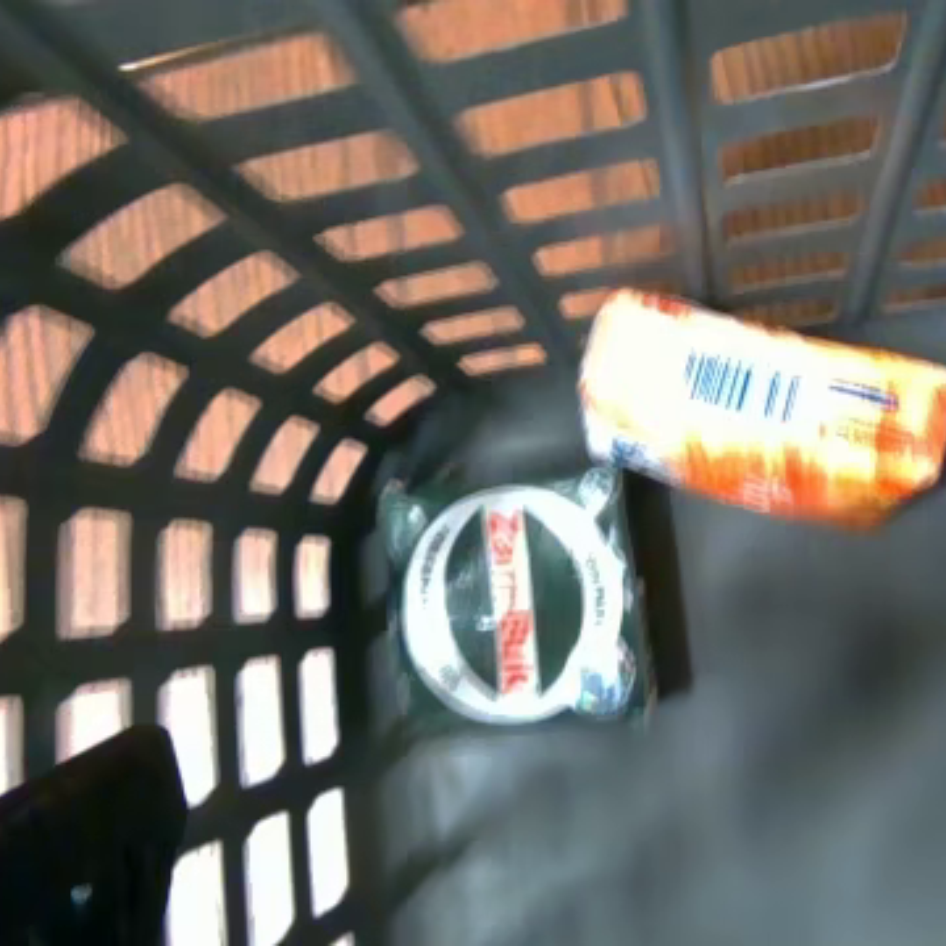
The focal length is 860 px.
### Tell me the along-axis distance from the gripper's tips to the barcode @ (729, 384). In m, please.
0.09 meters or so.

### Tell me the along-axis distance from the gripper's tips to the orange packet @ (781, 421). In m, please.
0.09 meters or so.

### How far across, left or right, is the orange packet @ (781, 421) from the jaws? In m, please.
That's 0.04 meters to the right.

